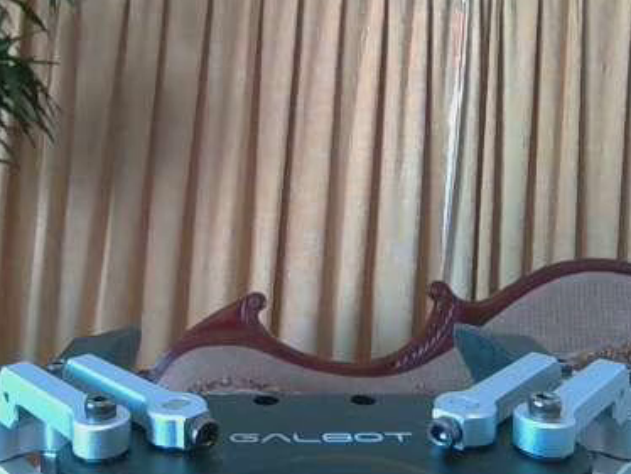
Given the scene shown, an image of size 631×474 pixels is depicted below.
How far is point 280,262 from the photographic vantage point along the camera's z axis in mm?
2603

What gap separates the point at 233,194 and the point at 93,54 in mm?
788

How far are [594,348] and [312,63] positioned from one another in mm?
1425

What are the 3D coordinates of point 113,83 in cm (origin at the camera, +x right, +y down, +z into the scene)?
(-79.6, -60.6, 253.6)

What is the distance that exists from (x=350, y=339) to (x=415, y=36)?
3.998 ft

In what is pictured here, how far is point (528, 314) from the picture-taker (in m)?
2.078

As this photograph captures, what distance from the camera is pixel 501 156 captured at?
2.677 meters

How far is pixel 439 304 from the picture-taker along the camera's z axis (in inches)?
82.18

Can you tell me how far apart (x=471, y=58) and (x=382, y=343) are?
1.170 metres

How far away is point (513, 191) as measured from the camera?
2.683 m

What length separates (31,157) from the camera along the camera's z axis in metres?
2.515

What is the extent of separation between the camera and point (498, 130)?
2.675 meters

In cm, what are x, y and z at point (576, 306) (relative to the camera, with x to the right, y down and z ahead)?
(77.6, 20.2, 206.9)

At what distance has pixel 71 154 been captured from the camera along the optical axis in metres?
2.527

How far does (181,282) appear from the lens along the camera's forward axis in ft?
8.501

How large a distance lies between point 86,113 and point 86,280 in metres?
0.655

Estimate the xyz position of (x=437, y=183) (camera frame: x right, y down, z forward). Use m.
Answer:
(0.472, -0.214, 2.622)

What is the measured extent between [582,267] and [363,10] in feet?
4.176
